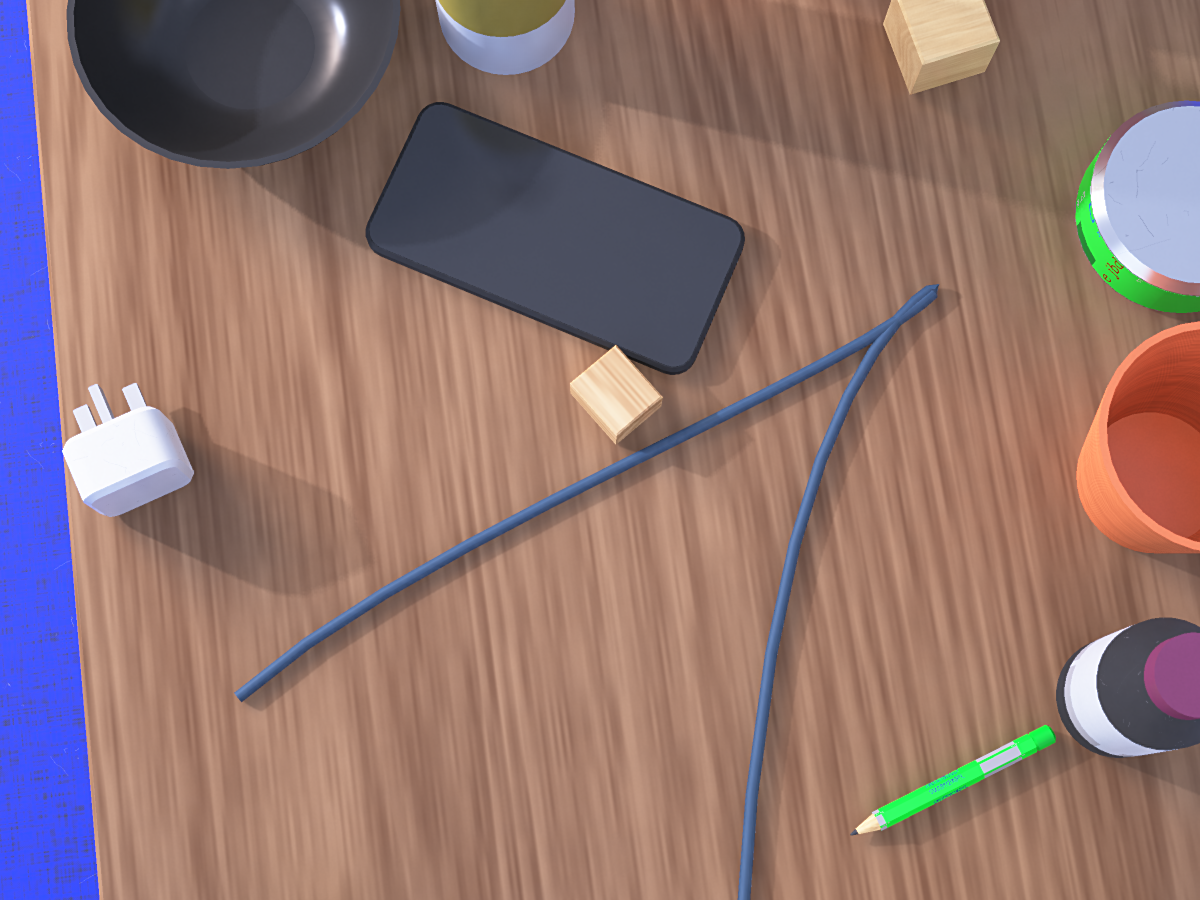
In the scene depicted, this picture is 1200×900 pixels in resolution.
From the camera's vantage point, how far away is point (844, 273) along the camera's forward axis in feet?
2.677

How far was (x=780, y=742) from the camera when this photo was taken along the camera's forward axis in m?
0.776

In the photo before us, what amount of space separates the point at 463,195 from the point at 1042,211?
24.9 cm

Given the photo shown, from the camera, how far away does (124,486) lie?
0.756m

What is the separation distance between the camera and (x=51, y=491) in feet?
5.320

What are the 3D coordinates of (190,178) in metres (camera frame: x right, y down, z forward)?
(-0.177, -0.117, 0.824)

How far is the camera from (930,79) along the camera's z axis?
82.0 cm

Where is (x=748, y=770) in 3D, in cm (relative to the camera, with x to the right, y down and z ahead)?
(6.0, 13.0, 77.3)

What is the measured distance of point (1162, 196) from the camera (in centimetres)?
78.6

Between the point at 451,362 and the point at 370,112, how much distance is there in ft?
0.388

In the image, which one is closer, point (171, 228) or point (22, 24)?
point (171, 228)

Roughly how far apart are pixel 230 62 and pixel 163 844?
1.097 ft

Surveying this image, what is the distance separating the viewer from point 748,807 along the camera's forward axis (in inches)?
30.14

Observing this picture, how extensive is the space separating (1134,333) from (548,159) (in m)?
0.261

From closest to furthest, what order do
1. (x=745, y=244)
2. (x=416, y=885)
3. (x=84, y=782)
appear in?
1. (x=416, y=885)
2. (x=745, y=244)
3. (x=84, y=782)

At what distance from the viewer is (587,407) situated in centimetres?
79.3
